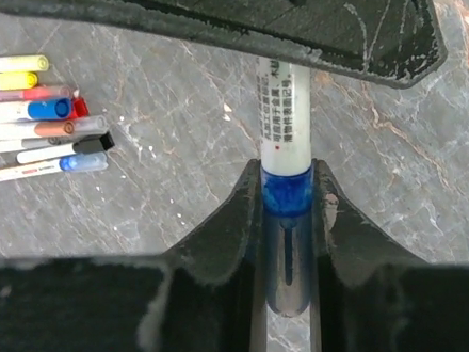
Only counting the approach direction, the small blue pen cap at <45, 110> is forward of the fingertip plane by 0.134 metres.
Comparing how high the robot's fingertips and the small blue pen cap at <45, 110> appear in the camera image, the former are lower.
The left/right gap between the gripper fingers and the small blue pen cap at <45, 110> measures 0.181 metres left.
